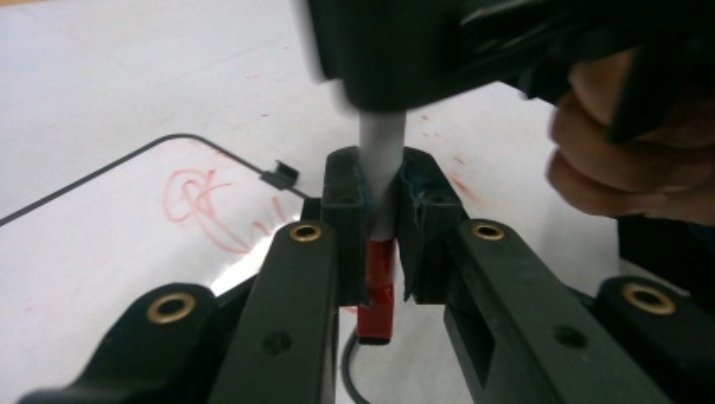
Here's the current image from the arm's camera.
- Please give distance of the red scribble at <209, 206> from the black-framed whiteboard at <127, 219>.
- Just about 0.038m.
- distance from camera to the red scribble at <209, 206>?
- Roughly 0.195m from the viewpoint.
- Estimate depth: the black-framed whiteboard at <127, 219>.
- Somewhere near 0.178m.
